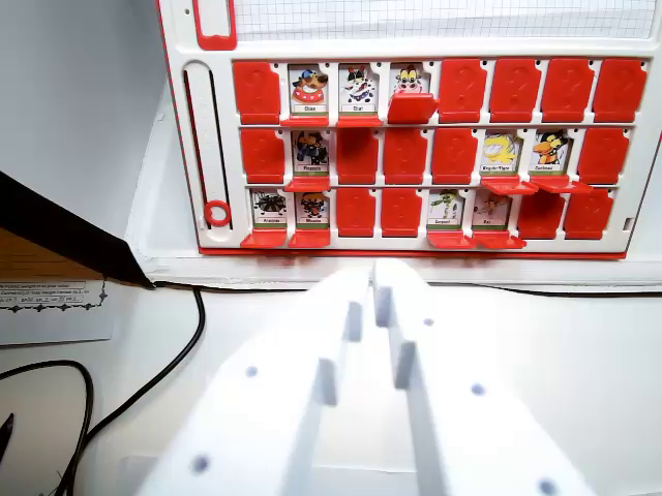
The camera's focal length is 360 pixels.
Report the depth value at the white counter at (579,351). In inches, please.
9.9
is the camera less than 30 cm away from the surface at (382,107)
Yep
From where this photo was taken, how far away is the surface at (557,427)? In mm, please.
231
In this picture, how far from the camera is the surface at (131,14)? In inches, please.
11.4
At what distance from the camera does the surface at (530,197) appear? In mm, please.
246
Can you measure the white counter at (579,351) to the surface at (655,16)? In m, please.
0.218
